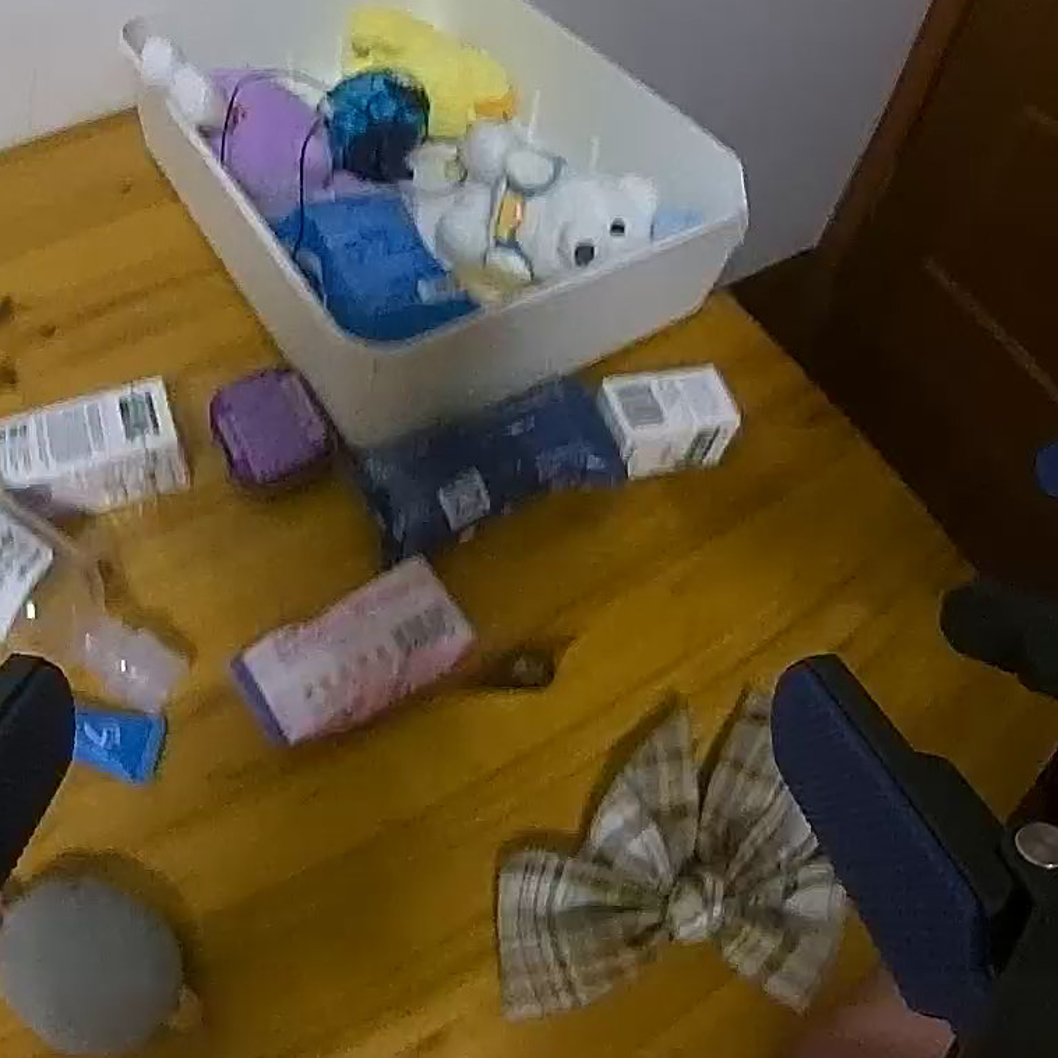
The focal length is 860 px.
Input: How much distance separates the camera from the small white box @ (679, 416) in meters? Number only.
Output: 0.376
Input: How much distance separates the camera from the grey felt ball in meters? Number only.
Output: 0.227
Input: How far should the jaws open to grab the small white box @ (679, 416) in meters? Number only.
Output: 0.045
